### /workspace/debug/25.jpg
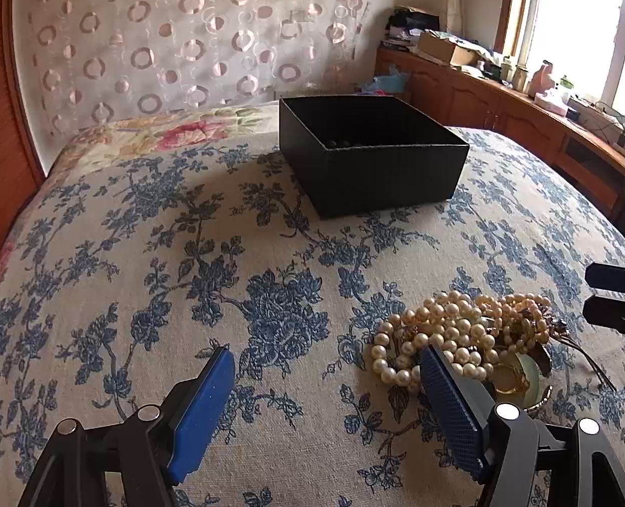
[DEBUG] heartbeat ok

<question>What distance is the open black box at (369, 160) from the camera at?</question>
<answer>20.1 cm</answer>
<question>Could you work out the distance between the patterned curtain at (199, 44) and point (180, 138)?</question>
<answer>104.0 cm</answer>
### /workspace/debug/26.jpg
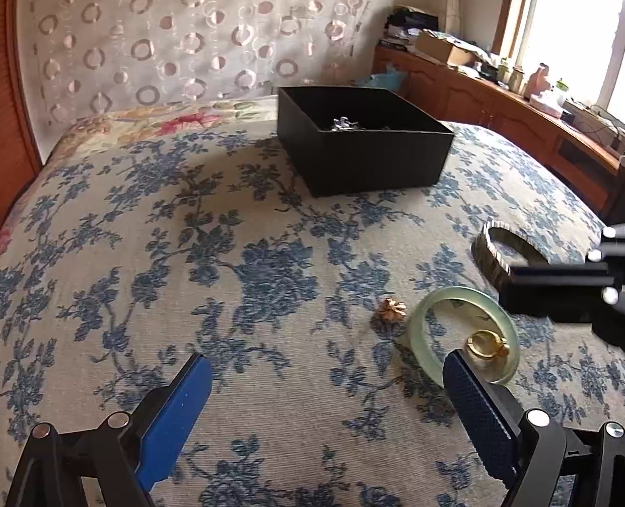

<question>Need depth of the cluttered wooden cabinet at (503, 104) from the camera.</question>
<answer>115.6 cm</answer>
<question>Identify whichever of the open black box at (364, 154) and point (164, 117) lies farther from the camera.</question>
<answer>point (164, 117)</answer>
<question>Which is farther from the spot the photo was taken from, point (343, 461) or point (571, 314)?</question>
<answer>point (343, 461)</answer>
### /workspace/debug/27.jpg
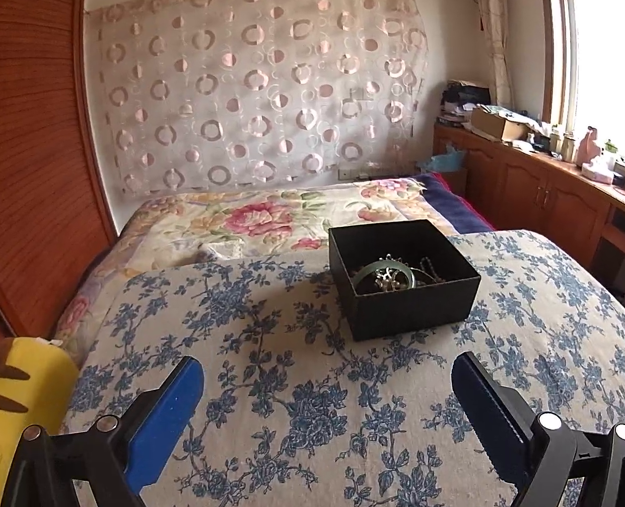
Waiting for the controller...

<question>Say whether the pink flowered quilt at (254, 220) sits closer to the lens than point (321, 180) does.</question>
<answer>yes</answer>
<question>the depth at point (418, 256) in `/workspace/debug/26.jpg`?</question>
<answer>20.4 cm</answer>
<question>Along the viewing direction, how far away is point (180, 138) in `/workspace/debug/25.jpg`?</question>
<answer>100.7 cm</answer>
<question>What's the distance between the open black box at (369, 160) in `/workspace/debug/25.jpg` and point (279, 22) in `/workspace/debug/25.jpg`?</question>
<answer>199.9 cm</answer>
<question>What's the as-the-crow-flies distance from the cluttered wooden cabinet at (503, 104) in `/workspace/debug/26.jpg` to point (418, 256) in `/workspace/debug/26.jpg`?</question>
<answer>145.9 cm</answer>
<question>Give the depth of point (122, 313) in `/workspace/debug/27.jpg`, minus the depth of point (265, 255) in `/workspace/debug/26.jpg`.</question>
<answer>13.6 cm</answer>
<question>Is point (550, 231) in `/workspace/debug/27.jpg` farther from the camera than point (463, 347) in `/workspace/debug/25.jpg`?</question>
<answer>yes</answer>
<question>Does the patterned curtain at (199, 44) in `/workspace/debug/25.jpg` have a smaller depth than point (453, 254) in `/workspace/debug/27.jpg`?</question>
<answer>no</answer>
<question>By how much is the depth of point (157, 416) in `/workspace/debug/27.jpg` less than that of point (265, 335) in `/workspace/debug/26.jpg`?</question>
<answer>8.4 cm</answer>
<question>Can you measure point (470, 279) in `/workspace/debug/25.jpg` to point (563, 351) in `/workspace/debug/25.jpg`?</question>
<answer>8.7 cm</answer>
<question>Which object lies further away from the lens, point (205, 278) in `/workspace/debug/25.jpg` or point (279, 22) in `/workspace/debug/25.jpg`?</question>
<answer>point (279, 22) in `/workspace/debug/25.jpg`</answer>
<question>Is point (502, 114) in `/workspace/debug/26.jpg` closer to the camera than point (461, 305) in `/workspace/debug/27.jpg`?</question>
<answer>no</answer>
